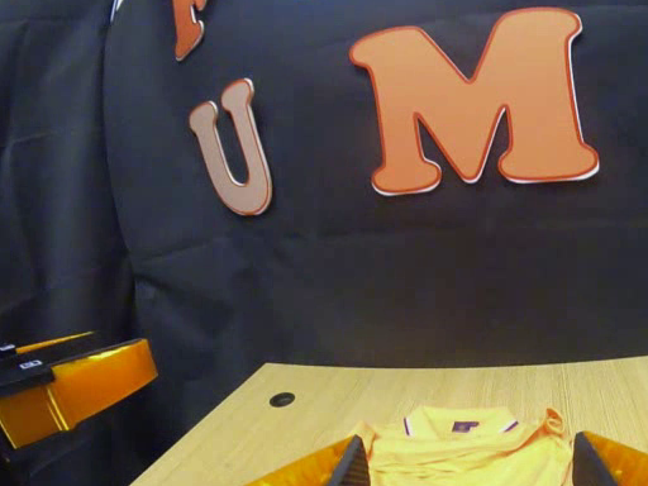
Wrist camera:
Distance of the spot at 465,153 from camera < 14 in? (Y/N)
N
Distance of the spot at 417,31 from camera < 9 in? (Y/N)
N
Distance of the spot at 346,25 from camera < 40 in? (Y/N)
Y
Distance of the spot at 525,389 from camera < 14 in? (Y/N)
N
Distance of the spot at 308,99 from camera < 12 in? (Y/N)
N
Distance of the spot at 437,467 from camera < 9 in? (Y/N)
N
